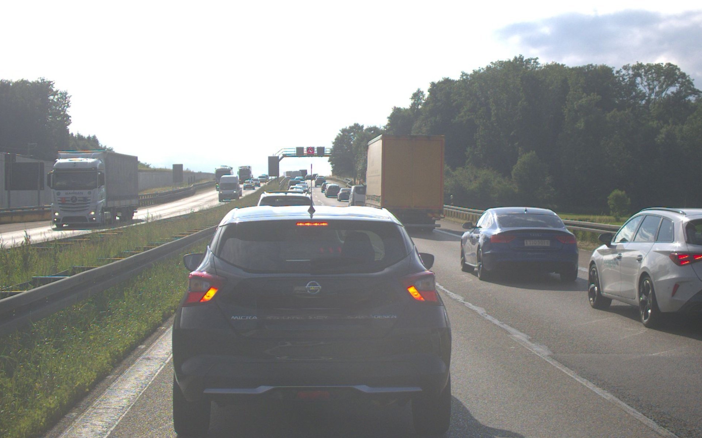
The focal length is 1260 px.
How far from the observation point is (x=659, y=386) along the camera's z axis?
1022 cm

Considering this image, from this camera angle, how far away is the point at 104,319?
12863mm

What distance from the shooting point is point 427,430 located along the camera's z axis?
7741 millimetres

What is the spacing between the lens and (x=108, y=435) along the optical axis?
8.14 metres

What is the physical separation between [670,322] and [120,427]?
8.13 metres

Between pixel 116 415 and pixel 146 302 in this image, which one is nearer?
pixel 116 415

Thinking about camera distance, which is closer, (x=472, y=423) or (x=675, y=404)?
(x=472, y=423)

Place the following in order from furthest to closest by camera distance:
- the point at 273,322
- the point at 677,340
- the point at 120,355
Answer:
the point at 677,340
the point at 120,355
the point at 273,322

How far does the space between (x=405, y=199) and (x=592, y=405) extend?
41.7m

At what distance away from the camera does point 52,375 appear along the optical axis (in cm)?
939

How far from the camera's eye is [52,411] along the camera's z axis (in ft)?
27.8

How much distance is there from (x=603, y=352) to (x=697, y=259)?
2.12 metres

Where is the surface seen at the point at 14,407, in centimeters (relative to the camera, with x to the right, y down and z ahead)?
(-211, 117, 788)

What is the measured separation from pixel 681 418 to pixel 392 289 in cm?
252

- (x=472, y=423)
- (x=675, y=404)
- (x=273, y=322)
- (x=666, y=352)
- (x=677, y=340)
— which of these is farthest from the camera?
(x=677, y=340)

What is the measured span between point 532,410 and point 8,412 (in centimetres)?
370

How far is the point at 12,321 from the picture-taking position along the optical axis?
9922 millimetres

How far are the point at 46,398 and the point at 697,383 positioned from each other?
5.32 meters

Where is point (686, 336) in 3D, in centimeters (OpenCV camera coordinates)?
(383, 133, 1438)

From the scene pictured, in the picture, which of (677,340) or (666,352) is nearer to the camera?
(666,352)

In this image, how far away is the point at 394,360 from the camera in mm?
7485

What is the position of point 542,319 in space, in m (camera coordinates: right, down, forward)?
(2.44, 1.28, 16.08)

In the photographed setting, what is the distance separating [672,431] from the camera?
8.36 metres
